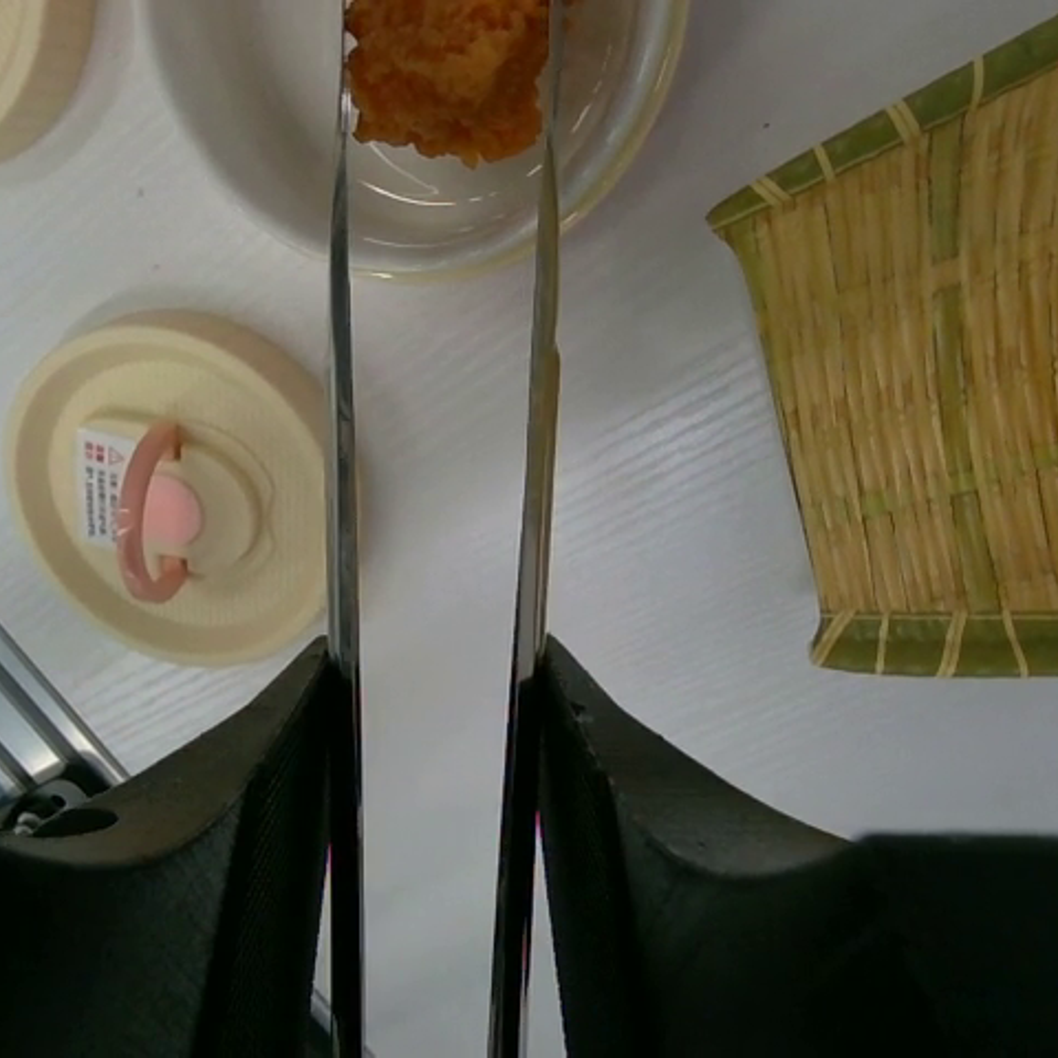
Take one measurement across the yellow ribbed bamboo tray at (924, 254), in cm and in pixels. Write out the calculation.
Actual size ≈ 14.1 cm
Edge pixels: (935, 82), (935, 673)
Apparent size = 673 - 82 = 591 px
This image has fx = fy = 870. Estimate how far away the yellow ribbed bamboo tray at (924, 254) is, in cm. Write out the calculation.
Distance from the camera = focal length · actual size / apparent size = 870 · 14.1 / 591 = 20.8 cm
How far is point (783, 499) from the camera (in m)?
0.248
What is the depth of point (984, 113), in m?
0.177
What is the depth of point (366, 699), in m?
0.308
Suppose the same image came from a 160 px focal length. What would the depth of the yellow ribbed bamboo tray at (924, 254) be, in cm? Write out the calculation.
Distance from the camera = focal length · actual size / apparent size = 160 · 14.1 / 591 = 3.8 cm
